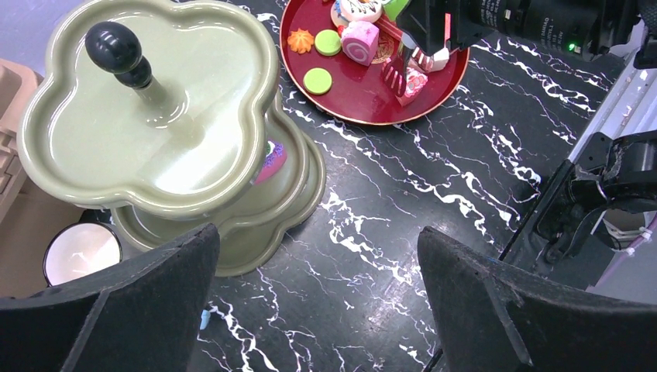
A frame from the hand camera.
**If a cover slid in from the right edge of the image, would the pink cake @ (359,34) be hidden after or before the black knob?**
before

**Cutting a taut straight cable from the camera to each object, which object, the black knob or the pink cake, gets the longer cable?**
the pink cake

**Of the pink cake or the black knob, which would a right-moving sweep hit last?**
the pink cake

**Which would a lidar pulse from the camera bounce back from sooner: the black knob or the pink cake?**
the black knob

